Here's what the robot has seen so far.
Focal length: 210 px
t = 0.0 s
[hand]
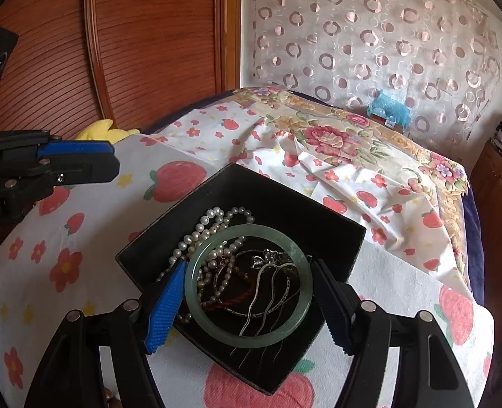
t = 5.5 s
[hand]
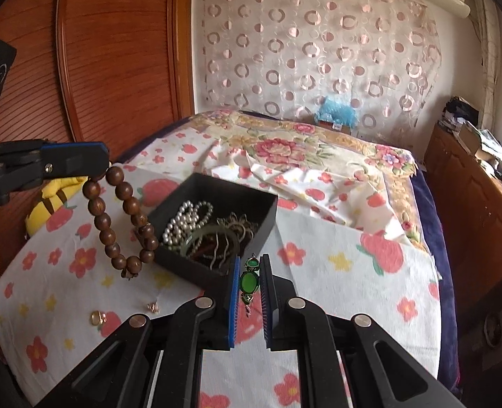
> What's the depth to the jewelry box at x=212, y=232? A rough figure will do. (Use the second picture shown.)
It's roughly 0.26 meters from the lens.
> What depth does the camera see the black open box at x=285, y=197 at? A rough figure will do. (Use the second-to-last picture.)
0.17 meters or so.
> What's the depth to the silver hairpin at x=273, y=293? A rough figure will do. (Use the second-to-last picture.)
0.15 meters from the camera.
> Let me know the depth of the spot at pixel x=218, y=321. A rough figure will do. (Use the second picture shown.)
It's roughly 0.07 meters from the lens.
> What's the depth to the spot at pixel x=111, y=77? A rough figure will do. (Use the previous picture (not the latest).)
Depth: 0.59 meters.
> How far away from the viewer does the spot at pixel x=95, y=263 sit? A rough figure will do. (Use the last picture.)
The camera is 0.24 meters from the spot at pixel x=95, y=263.
